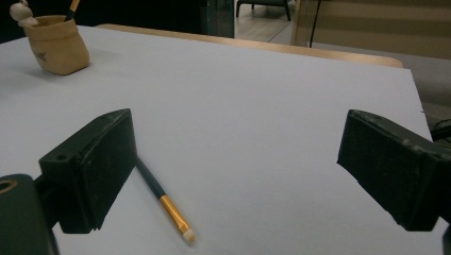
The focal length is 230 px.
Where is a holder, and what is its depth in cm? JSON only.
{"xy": [56, 43], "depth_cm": 35.1}
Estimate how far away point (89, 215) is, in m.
0.067
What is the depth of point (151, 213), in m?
0.176
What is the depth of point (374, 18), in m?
1.276
